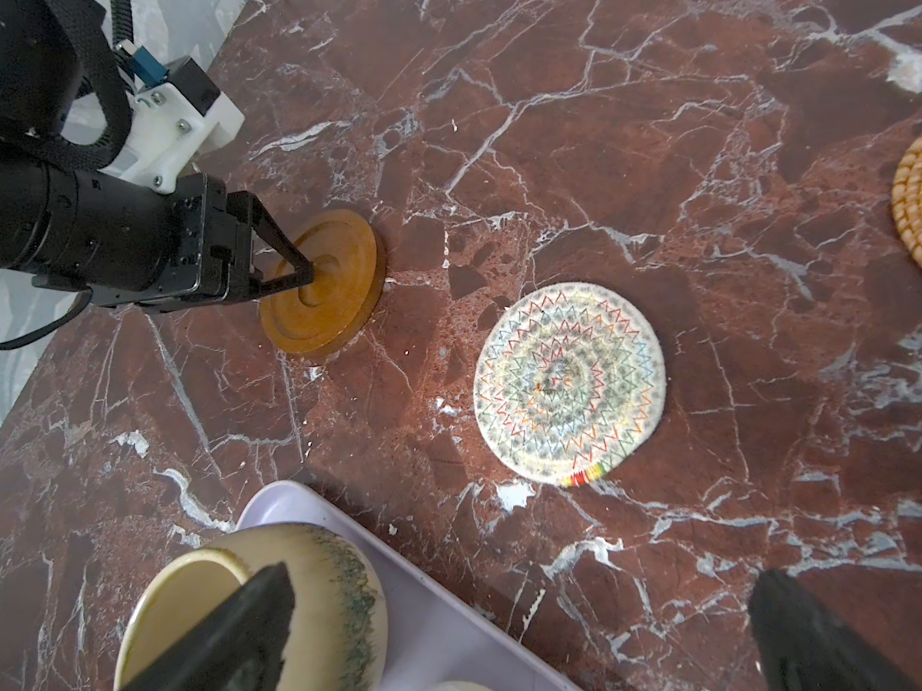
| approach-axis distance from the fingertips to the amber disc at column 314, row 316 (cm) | 24 |
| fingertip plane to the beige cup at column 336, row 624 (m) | 0.06 |
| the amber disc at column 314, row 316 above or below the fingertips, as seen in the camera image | above |
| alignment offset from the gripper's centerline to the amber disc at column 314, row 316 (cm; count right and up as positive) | -14, -6 |
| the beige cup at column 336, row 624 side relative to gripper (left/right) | left |
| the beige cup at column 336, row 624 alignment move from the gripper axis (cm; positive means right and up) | -7, -11 |
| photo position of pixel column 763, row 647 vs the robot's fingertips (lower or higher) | lower |
